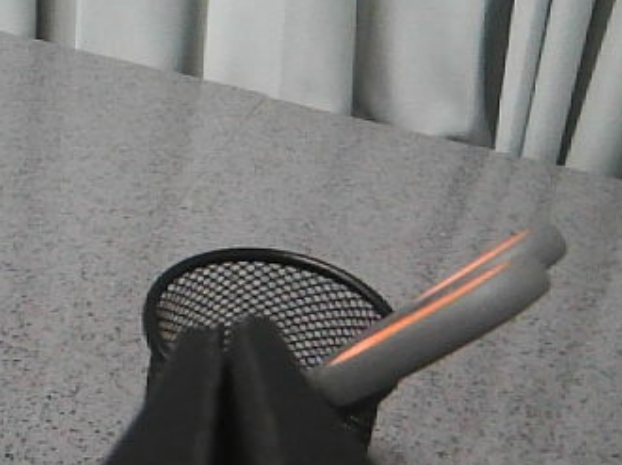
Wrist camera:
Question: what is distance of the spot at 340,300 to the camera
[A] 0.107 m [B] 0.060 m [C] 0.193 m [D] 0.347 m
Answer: D

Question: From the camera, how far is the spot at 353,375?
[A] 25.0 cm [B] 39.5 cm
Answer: A

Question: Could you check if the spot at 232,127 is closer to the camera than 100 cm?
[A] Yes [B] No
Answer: A

